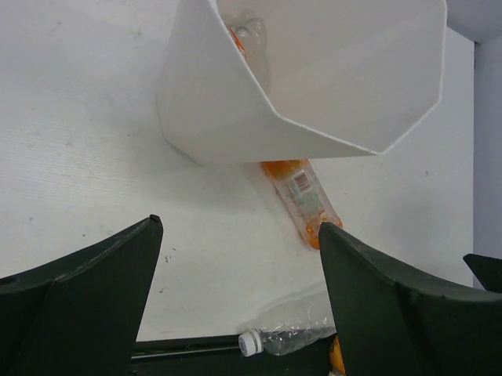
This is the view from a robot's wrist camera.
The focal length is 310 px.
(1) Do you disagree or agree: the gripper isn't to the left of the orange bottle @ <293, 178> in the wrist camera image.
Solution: disagree
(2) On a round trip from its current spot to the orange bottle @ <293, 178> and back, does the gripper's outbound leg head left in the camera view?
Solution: no
